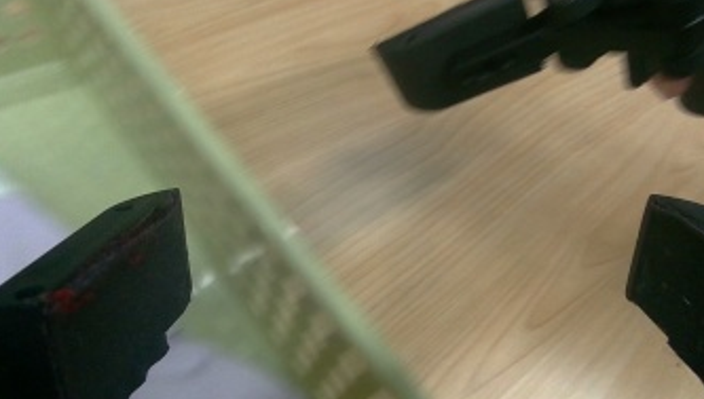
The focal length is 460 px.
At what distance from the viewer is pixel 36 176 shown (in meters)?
0.218

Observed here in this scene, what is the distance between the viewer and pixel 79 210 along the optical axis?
21.3cm

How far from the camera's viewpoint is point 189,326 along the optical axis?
0.659 ft

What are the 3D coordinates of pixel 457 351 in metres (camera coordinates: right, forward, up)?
(0.051, 0.221, -0.074)

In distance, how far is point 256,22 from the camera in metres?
0.321

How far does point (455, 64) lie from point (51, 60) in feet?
0.794

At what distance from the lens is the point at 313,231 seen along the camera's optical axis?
0.790ft

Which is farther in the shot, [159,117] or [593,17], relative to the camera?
[159,117]

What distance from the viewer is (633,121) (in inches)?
13.55

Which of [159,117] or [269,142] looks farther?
[269,142]

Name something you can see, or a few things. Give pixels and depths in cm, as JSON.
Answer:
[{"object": "basket wall", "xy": [267, 290], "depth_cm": 17.3}]

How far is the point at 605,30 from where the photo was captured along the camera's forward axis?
3.81 inches

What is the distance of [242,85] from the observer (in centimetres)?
28.7

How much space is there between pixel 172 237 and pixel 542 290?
22.0 centimetres

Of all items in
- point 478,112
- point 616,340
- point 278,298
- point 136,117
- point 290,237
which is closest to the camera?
point 290,237

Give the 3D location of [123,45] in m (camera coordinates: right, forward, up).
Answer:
(-0.085, 0.173, 0.058)

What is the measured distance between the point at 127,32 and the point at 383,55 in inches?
4.53

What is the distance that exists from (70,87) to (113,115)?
3.8 cm
